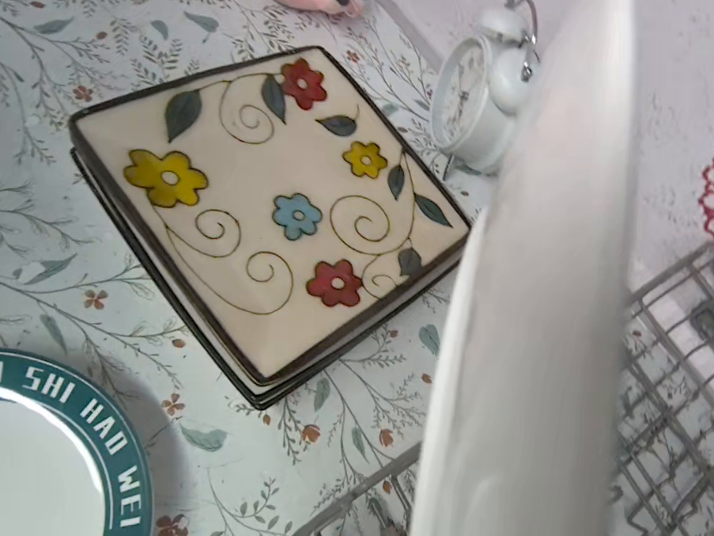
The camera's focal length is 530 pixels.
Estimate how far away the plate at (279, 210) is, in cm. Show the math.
Actual span ≈ 21.9 cm
Edges: (183, 79), (370, 329)
Span in pixels = √((370 - 183)² + (329 - 79)²) = 312 px
Distance from the camera = focal length · actual span / span in pixels = 530 · 21.9 / 312 = 37.2 cm
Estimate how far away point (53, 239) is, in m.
0.35
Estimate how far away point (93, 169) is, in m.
0.33
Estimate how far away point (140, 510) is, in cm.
27.8
